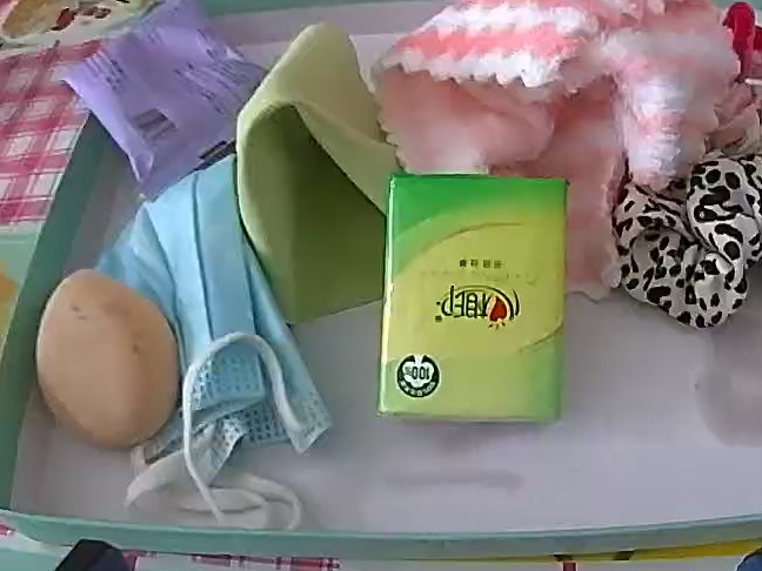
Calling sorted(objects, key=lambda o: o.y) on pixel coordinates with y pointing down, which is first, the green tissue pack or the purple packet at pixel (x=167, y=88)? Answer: the purple packet
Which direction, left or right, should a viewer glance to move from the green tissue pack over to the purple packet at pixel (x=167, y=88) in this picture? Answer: left
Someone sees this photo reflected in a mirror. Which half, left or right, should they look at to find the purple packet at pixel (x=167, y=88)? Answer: right
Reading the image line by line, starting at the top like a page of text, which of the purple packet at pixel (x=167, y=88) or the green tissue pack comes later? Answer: the green tissue pack
